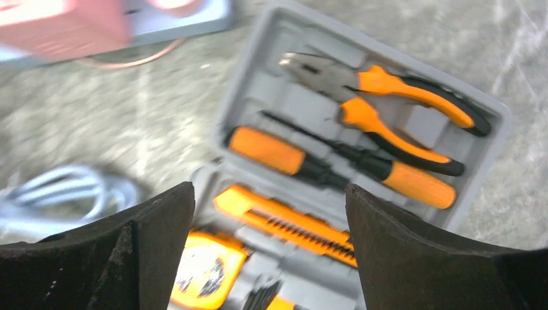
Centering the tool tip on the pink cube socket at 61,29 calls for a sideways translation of 0.11 m to the left.
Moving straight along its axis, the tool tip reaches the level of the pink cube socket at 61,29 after 0.06 m.
